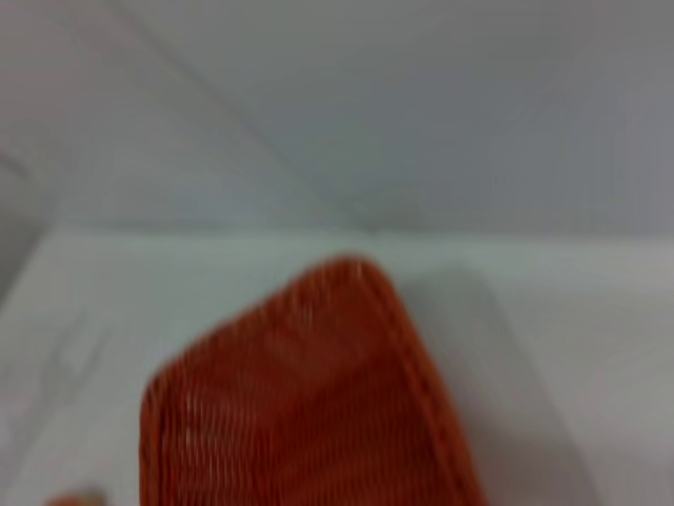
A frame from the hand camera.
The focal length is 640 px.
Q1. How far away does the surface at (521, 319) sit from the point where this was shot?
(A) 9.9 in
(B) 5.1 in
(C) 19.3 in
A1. C

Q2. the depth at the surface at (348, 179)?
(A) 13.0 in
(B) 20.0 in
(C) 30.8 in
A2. B

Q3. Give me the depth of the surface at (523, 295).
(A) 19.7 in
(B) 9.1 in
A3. A

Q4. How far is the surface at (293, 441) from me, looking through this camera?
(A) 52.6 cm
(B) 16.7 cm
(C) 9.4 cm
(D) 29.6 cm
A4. A

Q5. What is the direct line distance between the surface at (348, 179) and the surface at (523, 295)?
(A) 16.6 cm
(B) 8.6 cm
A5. A

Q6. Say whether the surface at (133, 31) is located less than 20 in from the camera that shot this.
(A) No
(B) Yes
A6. B

